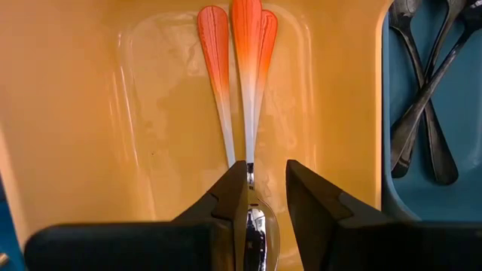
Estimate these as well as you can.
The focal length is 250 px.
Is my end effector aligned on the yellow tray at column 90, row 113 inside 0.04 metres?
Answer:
nope
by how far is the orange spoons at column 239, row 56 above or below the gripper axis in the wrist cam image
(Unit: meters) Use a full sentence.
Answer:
The gripper's vertical error to the orange spoons at column 239, row 56, expressed in its own frame, is 0.05 metres up.
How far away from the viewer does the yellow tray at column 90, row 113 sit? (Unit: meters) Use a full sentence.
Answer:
Measured from the camera, the yellow tray at column 90, row 113 is 0.10 metres away.
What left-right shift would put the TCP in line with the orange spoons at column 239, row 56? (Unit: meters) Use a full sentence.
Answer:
The lateral shift required before the jaws line up with the orange spoons at column 239, row 56 is 0.01 metres left.
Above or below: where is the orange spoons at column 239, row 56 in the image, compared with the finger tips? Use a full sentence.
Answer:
In the image, the orange spoons at column 239, row 56 is above the finger tips.
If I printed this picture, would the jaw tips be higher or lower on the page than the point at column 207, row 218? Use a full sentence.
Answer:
In the picture, the jaw tips appear higher than the point at column 207, row 218.
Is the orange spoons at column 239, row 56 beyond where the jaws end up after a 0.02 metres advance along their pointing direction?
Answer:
yep
